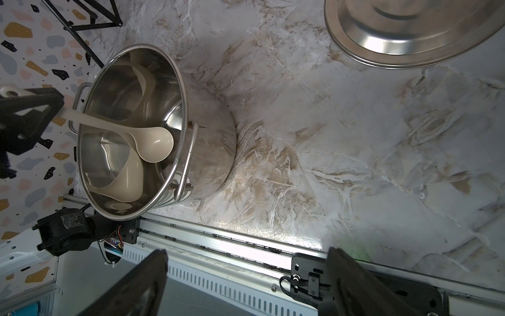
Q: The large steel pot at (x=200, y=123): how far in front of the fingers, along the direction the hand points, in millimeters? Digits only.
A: 186
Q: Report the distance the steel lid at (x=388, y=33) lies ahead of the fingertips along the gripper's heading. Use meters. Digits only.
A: 0.274
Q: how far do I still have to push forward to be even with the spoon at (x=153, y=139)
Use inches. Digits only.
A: 12.5
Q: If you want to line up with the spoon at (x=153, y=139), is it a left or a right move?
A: left
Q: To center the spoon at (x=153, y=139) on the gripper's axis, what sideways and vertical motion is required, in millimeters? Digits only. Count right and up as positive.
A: [-223, -61]
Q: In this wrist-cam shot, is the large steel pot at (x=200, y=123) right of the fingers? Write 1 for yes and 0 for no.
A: 0
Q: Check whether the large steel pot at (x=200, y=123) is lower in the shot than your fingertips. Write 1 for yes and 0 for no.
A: 0
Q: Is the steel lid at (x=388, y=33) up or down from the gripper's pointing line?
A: up
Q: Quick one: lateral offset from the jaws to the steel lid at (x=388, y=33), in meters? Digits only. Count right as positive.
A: 0.221
